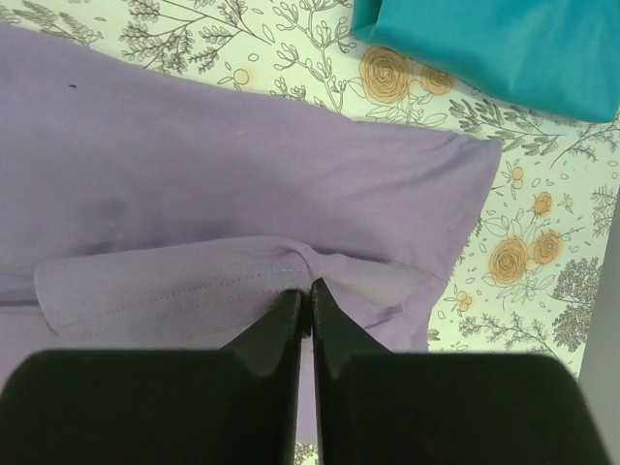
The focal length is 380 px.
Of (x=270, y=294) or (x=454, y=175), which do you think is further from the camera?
(x=454, y=175)

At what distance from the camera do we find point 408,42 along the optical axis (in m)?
0.216

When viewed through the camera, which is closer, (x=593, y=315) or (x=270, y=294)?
(x=270, y=294)

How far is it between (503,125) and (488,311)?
150mm

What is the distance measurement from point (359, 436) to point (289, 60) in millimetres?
238

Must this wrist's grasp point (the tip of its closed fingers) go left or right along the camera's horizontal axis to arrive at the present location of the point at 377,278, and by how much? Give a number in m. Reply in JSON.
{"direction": "right", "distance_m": 0.044}

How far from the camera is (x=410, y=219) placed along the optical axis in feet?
0.867

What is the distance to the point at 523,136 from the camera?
29.7 centimetres

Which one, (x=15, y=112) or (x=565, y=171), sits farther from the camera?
(x=565, y=171)

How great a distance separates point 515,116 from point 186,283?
10.71 inches

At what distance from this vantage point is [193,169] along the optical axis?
0.728 feet

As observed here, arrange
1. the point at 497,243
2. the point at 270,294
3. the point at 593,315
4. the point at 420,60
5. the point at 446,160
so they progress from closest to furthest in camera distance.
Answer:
1. the point at 270,294
2. the point at 420,60
3. the point at 446,160
4. the point at 497,243
5. the point at 593,315

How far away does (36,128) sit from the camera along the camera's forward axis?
0.650 ft

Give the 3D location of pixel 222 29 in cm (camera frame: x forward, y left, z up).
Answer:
(21.8, 5.1, 12.0)

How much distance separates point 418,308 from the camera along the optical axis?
280 mm

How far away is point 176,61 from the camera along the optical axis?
0.214 meters

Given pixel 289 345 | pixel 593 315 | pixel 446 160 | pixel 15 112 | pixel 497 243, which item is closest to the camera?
pixel 289 345

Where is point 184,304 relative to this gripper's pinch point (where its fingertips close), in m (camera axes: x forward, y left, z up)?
(0.018, 0.054, -0.011)

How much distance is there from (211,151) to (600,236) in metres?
0.347

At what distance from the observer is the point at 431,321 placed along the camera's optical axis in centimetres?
29.9

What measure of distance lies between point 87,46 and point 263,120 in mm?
100

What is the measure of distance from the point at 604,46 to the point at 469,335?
23.4 centimetres

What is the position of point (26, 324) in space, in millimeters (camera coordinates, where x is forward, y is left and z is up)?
(209, 158, -49)

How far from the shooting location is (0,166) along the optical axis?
19.6 cm

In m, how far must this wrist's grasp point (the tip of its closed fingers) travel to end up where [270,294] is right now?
0.019

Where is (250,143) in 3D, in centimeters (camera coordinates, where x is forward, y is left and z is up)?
(22.7, 3.6, 5.5)

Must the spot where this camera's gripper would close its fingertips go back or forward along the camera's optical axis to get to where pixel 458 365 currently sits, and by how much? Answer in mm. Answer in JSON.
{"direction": "back", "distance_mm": 116}
